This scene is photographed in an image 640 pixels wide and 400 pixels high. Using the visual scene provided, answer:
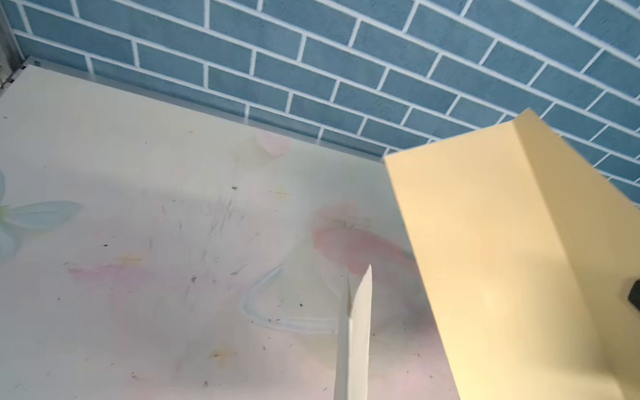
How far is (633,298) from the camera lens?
188 mm

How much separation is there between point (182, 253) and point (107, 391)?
14.0 cm

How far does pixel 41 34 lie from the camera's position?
50.2cm

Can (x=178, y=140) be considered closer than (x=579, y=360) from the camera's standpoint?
No

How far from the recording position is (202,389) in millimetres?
291

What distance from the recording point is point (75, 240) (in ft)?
1.152

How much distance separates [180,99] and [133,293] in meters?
0.314

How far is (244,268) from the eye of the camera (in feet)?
1.250

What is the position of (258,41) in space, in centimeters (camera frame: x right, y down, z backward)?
(-8.3, -19.7, -49.5)

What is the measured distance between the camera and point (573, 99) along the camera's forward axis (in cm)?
52.8

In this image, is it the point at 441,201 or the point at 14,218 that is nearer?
the point at 441,201

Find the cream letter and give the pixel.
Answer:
(357,355)

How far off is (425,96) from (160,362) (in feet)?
1.621

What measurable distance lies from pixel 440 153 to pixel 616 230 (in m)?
0.128

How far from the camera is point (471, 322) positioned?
0.218 m

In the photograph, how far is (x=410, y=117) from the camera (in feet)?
1.855

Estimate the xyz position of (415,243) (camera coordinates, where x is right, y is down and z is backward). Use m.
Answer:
(0.073, 0.033, -0.241)

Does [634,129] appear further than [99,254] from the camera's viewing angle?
Yes
